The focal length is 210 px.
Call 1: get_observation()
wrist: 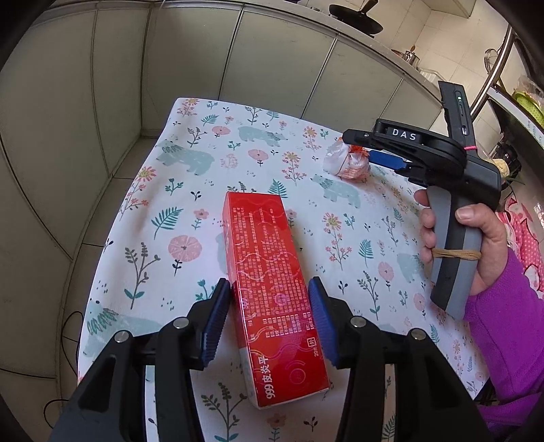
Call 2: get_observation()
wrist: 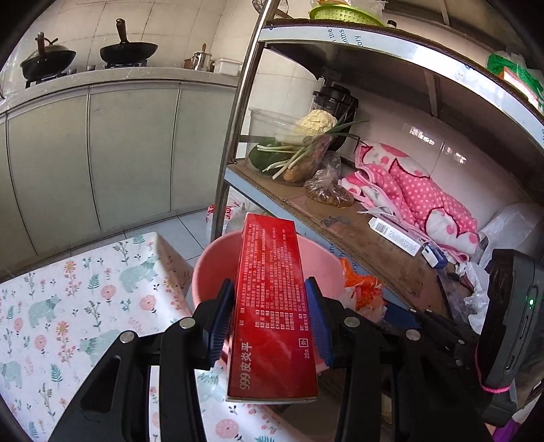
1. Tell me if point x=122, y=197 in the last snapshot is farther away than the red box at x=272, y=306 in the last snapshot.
Yes.
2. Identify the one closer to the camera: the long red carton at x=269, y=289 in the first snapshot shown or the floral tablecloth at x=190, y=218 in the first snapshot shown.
It's the long red carton.
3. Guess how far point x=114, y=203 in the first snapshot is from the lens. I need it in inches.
Point x=114, y=203 in the first snapshot sits about 24.8 in away.
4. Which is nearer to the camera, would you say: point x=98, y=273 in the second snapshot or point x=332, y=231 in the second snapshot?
Point x=98, y=273 in the second snapshot sits closer.
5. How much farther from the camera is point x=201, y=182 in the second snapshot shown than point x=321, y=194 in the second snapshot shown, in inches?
Looks like 24.1 in.
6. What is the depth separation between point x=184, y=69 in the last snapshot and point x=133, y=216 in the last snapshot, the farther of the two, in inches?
Point x=133, y=216 in the last snapshot is farther by 10.0 in.
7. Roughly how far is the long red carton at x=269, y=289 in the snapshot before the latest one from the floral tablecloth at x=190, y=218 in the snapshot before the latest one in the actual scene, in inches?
Roughly 3.3 in.
